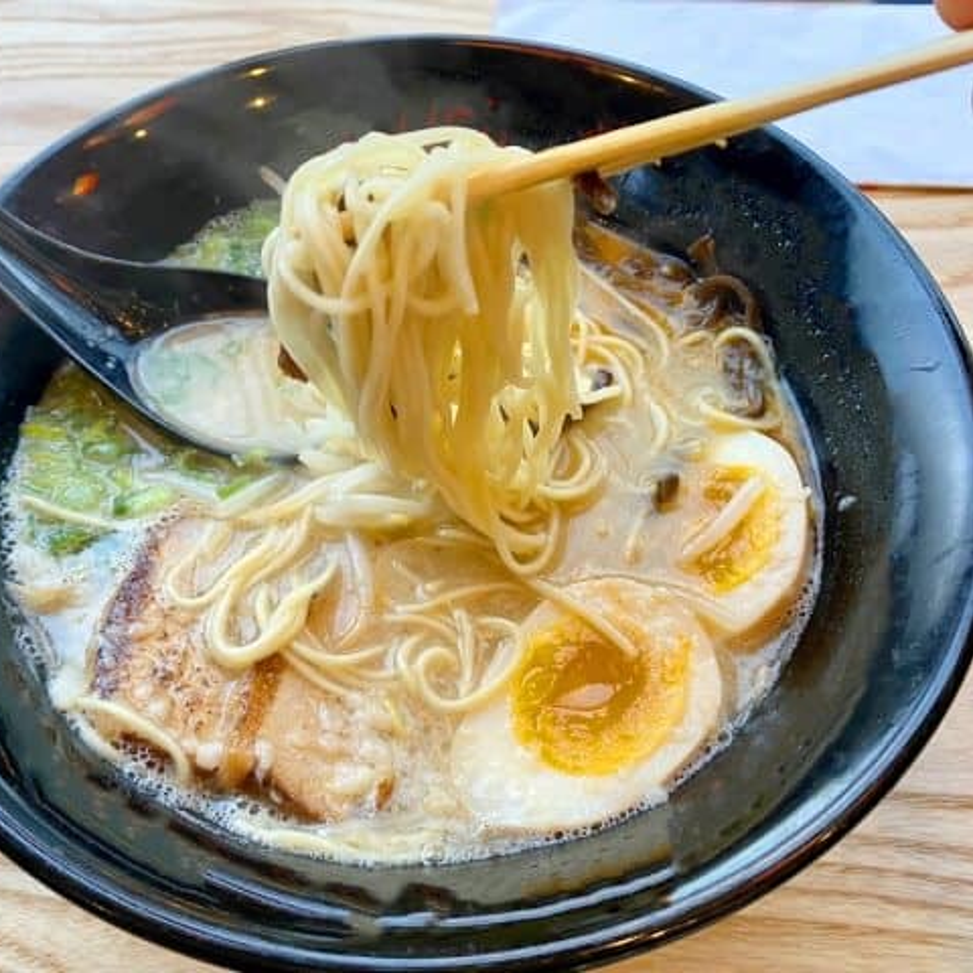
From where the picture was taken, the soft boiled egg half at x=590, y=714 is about 32 centimeters away.
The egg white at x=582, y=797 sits 31 centimeters from the camera.
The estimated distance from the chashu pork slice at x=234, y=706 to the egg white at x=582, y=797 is 7 centimeters.
